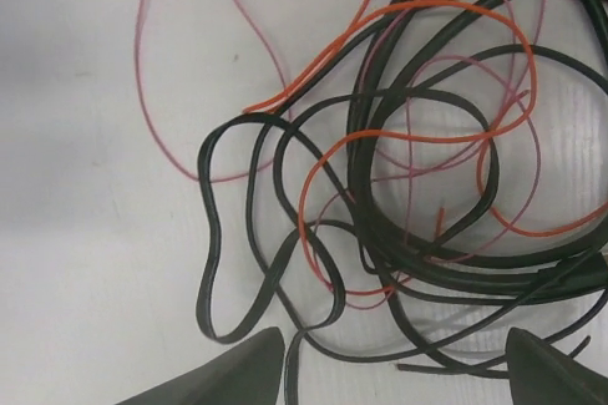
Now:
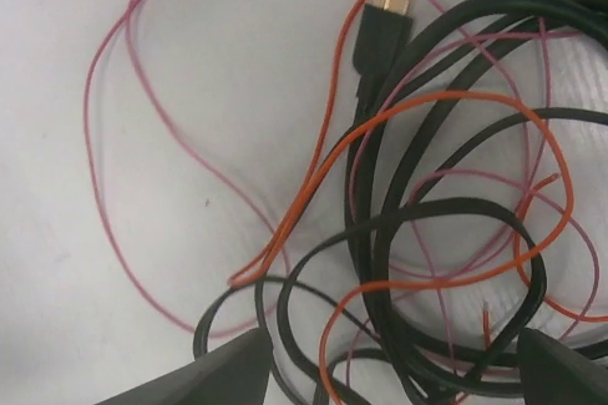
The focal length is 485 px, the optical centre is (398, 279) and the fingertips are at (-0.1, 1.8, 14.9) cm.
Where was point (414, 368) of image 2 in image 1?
[377, 234]
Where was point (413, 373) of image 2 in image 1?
[373, 241]
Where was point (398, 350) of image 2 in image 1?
[366, 218]
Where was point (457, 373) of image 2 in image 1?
[409, 251]
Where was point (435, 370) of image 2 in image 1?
[392, 244]
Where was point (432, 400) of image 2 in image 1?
[382, 271]
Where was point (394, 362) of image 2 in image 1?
[359, 229]
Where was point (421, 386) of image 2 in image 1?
[373, 260]
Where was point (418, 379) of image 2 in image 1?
[374, 250]
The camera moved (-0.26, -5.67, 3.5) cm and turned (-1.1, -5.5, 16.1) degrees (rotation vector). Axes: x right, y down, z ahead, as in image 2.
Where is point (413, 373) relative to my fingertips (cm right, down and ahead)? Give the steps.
In image 1: (373, 241)
Lens distortion: small
Without the rotation = (373, 241) rotated by (1.1, 5.5, -16.1) degrees = (408, 234)
Shift in y = 234 − 373 = -139 px
Pixels from centre = 234 − 279 = -45 px
Depth = (focal length × move down − pixels from centre × move ahead) / shift = (485 × (-5.67) − (-45) × 3.5) / (-139) = (-2749.95 − (-157.5)) / (-139) = -2592.45 / (-139) = 18.7 cm
Right of the camera = (x − centre x) × depth / focal length = (413 − 398) × 18.7 / 485 = 0.6 cm
Down from the camera = (y − centre y) × depth / focal length = (373 − 279) × 18.7 / 485 = 3.6 cm
Offset = (right, down, depth) − fingertips = (0.6, 3.6, 18.7) − (-0.1, 1.8, 14.9) = (0.7, 1.8, 3.8) cm
Between the fingers? no
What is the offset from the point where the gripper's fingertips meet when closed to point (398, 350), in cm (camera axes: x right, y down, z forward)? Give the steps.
In image 1: (366, 218)
Lens distortion: small
Without the rotation = (366, 218) rotated by (1.1, 5.5, -16.1) degrees = (395, 214)
Shift in y = 214 − 350 = -136 px
Pixels from centre = 214 − 279 = -65 px
Depth = (focal length × move down − pixels from centre × move ahead) / shift = (485 × (-5.67) − (-65) × 3.5) / (-136) = (-2749.95 − (-227.5)) / (-136) = -2522.45 / (-136) = 18.5 cm
Right of the camera = (x − centre x) × depth / focal length = (398 − 398) × 18.5 / 485 = 0.0 cm
Down from the camera = (y − centre y) × depth / focal length = (350 − 279) × 18.5 / 485 = 2.7 cm
Offset = (right, down, depth) − fingertips = (0.0, 2.7, 18.5) − (-0.1, 1.8, 14.9) = (0.1, 0.9, 3.6) cm
Between the fingers? no
